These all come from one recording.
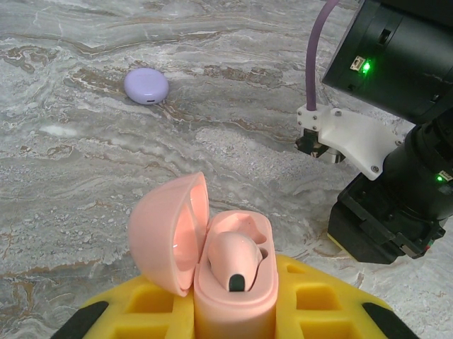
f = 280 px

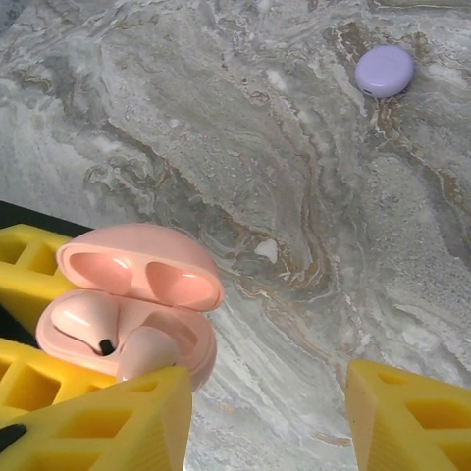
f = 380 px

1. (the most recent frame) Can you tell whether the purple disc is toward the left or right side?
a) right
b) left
a
